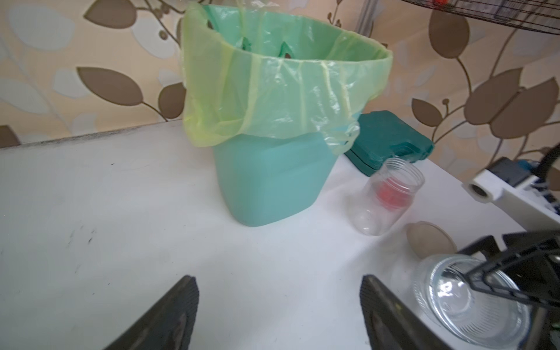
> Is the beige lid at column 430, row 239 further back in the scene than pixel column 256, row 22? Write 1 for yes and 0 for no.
1
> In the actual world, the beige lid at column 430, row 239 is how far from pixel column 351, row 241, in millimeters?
approx 154 millimeters
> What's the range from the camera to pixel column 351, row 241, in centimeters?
I'd estimate 35.3 centimeters.
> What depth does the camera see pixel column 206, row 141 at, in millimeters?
I'd say 220 millimeters.
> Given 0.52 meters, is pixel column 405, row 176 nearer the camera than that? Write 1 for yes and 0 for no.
1
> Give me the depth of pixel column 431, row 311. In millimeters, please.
Around 223 millimeters.
